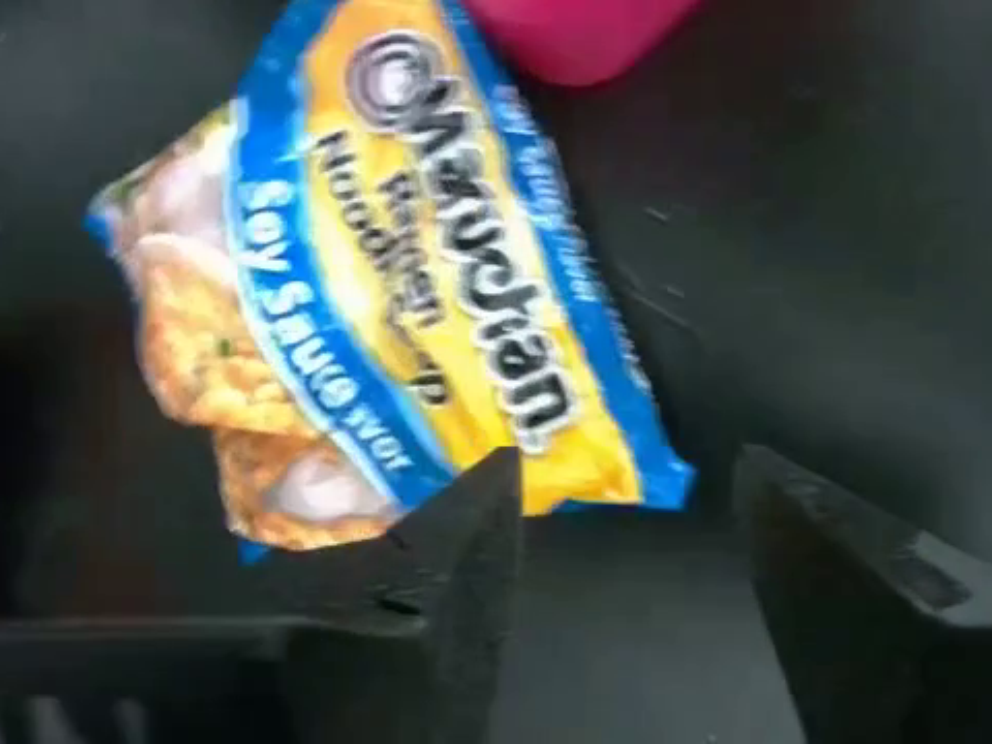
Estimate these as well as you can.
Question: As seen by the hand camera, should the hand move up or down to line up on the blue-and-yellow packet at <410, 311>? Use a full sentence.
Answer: To face the blue-and-yellow packet at <410, 311> head-on, the arm should shift in its camera frame up.

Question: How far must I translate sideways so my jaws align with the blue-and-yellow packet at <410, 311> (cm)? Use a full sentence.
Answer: To be in line with the blue-and-yellow packet at <410, 311>, the fingertips should slide 4.7 centimetres to the left.

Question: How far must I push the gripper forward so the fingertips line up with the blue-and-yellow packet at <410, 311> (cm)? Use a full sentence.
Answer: For the fingertips to be even with the blue-and-yellow packet at <410, 311>, the arm must advance 4.2 centimetres.

